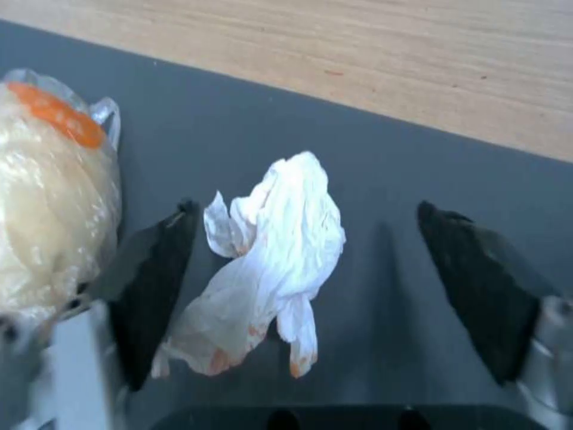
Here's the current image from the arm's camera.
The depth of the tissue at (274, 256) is 10.1cm.
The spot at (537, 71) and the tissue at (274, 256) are 24.1cm apart.
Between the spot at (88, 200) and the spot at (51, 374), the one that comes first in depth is the spot at (51, 374).
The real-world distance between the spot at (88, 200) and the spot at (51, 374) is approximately 6.0cm.
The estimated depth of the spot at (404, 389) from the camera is 11.3cm.
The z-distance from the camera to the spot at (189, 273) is 13.0cm.
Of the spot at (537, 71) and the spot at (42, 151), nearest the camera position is the spot at (42, 151).
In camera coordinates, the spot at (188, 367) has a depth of 11.3cm.
